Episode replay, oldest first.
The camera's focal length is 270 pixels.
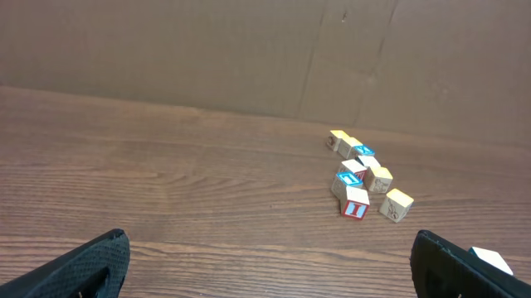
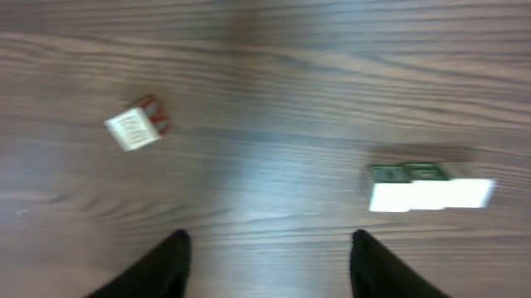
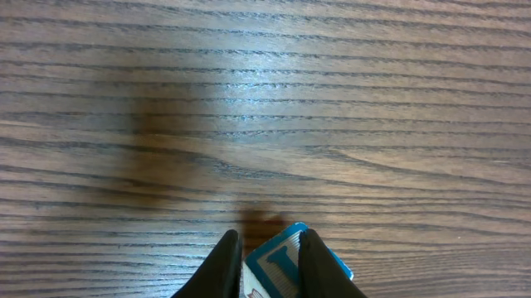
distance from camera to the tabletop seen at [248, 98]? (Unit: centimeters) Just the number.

11.5

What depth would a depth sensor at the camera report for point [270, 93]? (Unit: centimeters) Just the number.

11.7

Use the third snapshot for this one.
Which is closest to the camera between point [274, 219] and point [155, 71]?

point [155, 71]

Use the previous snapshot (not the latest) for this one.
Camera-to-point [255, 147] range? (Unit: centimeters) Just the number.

24.9

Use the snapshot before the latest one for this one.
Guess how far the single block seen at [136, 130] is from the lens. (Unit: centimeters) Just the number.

21.3

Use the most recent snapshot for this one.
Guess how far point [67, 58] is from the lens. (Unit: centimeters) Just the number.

9.6

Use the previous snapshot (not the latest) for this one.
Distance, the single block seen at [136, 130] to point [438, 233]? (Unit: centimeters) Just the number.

31.2

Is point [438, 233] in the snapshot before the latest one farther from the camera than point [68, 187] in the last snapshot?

yep

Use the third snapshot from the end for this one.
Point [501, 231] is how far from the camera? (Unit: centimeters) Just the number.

39.3

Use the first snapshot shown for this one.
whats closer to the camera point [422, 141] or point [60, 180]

point [60, 180]

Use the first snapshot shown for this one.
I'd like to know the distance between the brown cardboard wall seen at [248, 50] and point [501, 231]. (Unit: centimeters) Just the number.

52.8

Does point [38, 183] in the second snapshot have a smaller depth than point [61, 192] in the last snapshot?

nope

